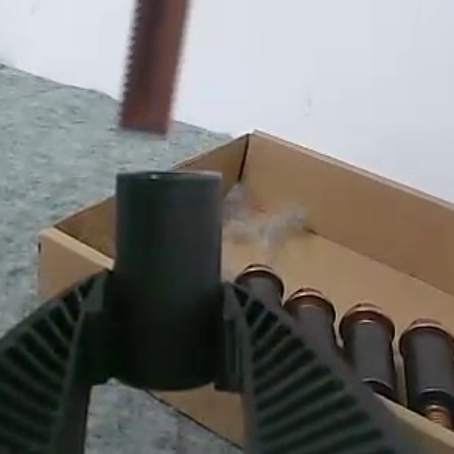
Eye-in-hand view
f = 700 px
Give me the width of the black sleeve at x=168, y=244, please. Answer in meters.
0.020 m
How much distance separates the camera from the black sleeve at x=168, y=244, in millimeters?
125 mm
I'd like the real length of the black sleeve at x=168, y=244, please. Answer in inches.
1.5 in
